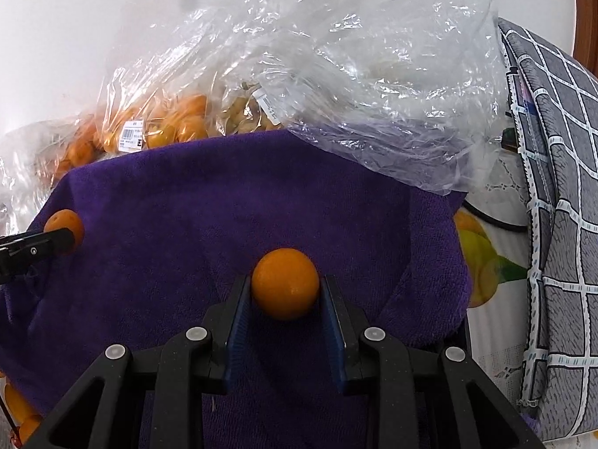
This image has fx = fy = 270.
How wide must the gripper open to fit around the smaller smooth orange fruit near (285, 278)? -> That'd be about 2.9 cm.
Which is nearer to us in this shot, the smaller smooth orange fruit near (285, 278) or the purple cloth? -> That's the smaller smooth orange fruit.
